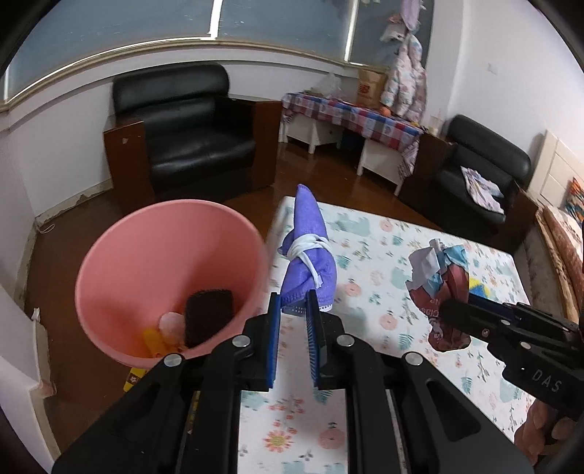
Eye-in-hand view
<question>Along the viewing direction, how far away is the black armchair located at [190, 131] in mm?</question>
<answer>1100</answer>
<question>At what distance from the camera does the pink bin located at [161, 263] appear in mm?</question>
<answer>302</answer>
<question>Distance from the checked cloth located at [350, 117] to the rolled purple face mask located at [308, 252] in mm?</question>
<answer>1681</answer>
<question>what's the gap in depth from the point at [202, 303] to the point at [473, 218]
Give it in mm.</question>
<answer>705</answer>
<question>For this image, determine the depth of the rolled purple face mask located at [308, 252]. Give it in mm.</question>
<answer>142</answer>
<question>camera to the dark sponge located at [208, 315] longer than camera to the point at [304, 84]? True or false?</question>
<answer>false</answer>
